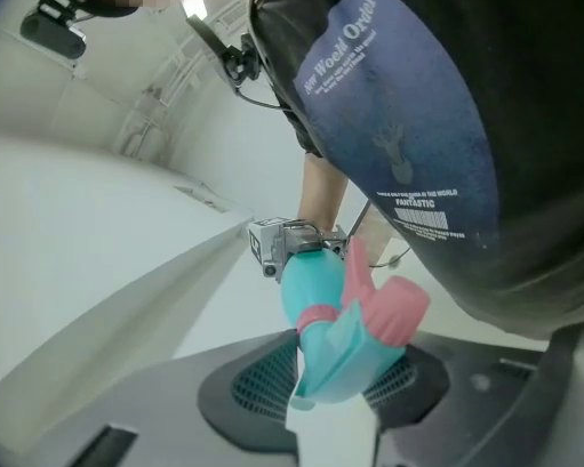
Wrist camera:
camera to the spot at pixel (196,179) distance pls
Report lengths in m.
2.27 m.

Compute the depth of the spot at pixel (248,126) in camera coordinates. Report lengths in m.
2.19 m.

I want the one farther from the camera, the spot at pixel (296,200) or the spot at pixel (193,231).
The spot at pixel (296,200).

What's the range from the camera to the spot at pixel (218,217)? Report lengths in m.
1.35 m.

From this vantage point, how far off is the spot at pixel (214,193)? Report lengths in m.
2.26 m.

Depth reading at the spot at pixel (240,166)? Report lengths in m.
2.27 m.

